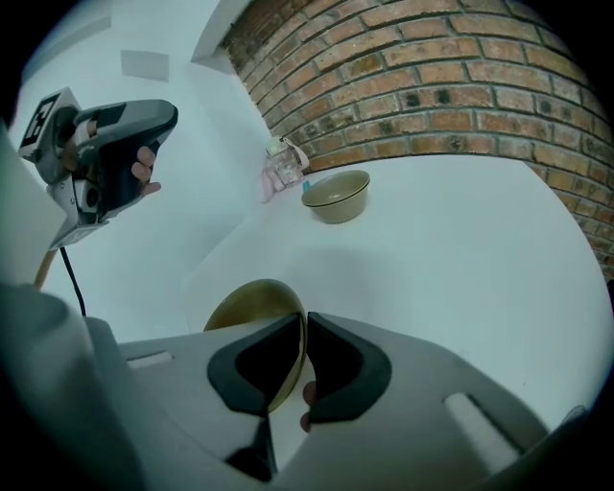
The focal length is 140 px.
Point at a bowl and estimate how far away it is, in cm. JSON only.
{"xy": [333, 190], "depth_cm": 27.5}
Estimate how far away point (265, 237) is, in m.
0.325
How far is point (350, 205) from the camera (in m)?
0.200
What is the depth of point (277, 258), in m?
0.248
